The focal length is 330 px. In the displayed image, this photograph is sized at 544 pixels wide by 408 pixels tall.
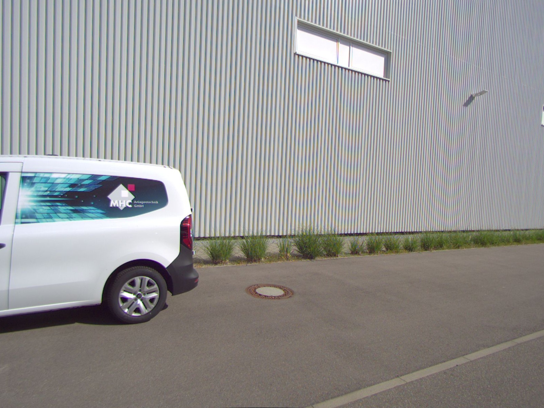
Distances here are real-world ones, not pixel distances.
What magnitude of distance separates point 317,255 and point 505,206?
14.4 metres

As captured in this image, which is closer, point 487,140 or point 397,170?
point 397,170

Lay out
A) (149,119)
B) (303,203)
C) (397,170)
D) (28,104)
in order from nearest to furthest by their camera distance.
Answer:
(28,104) → (149,119) → (303,203) → (397,170)

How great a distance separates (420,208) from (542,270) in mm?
6073

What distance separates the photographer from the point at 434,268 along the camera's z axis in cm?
752

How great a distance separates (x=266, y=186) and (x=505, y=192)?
13874 millimetres

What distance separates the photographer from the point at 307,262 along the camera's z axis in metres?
7.32

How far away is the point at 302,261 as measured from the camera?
740 centimetres

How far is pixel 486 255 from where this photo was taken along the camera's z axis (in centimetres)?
950

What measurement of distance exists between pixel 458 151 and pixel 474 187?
2.07 meters

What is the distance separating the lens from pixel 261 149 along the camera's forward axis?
993cm

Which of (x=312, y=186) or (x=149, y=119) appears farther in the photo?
(x=312, y=186)

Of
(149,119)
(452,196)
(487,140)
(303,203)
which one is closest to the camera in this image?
(149,119)

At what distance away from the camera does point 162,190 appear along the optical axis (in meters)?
4.01

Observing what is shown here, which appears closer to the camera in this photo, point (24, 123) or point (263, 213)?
point (24, 123)

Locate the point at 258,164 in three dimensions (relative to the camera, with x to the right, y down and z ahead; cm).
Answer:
(-41, -113, 993)

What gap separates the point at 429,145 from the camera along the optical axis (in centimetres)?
1402

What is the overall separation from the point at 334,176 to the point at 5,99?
29.6 ft

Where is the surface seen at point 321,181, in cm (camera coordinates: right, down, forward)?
(163, -73, 1120)

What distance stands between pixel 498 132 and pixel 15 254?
19.6 m

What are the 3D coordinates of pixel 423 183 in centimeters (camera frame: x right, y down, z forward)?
(622, -81, 1394)

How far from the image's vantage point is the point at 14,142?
22.5ft

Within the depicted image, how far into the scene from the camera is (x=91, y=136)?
7.63 metres
